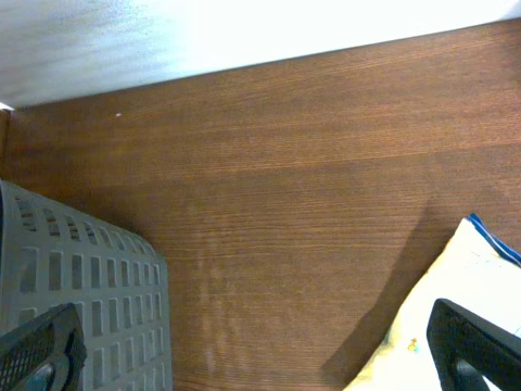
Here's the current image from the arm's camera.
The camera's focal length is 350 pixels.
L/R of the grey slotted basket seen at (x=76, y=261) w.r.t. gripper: Left.
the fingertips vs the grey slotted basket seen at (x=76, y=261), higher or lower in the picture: Lower.
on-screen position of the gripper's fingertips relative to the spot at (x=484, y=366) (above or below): Above.
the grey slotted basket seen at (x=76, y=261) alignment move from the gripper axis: Left by 5.9 in / down by 4.1 in.
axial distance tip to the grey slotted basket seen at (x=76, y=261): 6.6 in.
